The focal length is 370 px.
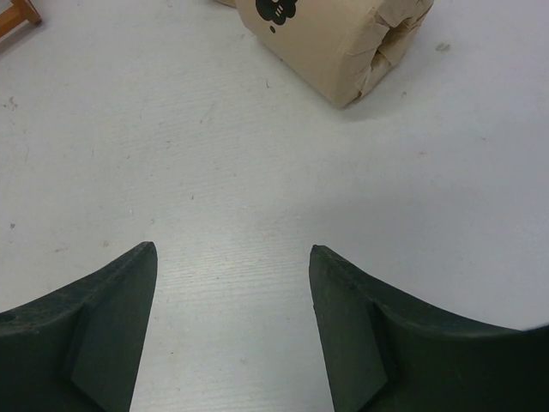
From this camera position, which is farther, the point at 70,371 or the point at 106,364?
the point at 106,364

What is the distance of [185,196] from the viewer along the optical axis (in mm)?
301

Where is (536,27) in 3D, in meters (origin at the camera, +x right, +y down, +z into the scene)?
(0.208, -0.142, 0.315)

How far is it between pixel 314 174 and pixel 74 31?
0.944 ft

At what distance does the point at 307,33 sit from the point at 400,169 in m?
0.12

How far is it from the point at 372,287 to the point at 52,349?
0.249 feet

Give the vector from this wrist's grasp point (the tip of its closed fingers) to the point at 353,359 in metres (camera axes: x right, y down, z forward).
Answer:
(0.037, 0.020, -0.054)

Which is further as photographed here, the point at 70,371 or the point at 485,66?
the point at 485,66

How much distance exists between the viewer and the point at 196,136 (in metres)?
0.32

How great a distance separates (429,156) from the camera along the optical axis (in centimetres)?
29.4

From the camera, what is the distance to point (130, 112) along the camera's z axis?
0.33 meters

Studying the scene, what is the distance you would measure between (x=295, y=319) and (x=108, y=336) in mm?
193

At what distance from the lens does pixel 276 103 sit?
317mm

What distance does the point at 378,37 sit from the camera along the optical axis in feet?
0.78

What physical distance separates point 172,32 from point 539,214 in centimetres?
33.8

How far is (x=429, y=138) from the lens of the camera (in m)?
0.30

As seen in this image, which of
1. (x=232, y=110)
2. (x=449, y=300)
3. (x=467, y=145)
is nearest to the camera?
(x=449, y=300)

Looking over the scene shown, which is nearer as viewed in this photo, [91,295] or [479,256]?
[91,295]

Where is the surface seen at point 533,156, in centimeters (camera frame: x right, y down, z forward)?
(18.8, -3.6, 28.7)

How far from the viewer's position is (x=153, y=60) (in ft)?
1.12

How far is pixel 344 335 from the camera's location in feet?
0.34

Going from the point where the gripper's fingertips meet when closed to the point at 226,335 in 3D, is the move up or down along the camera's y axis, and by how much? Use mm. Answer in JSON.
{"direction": "down", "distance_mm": 76}

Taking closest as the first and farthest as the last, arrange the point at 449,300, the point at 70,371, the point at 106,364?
1. the point at 70,371
2. the point at 106,364
3. the point at 449,300

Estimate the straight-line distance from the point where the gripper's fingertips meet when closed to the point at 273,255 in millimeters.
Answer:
136

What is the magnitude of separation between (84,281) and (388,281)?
22.1 centimetres

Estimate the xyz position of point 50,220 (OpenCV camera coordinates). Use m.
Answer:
(-0.195, 0.012, 0.305)

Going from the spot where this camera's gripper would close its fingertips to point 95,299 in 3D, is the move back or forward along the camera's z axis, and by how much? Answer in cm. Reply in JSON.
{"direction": "back", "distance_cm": 6.4}
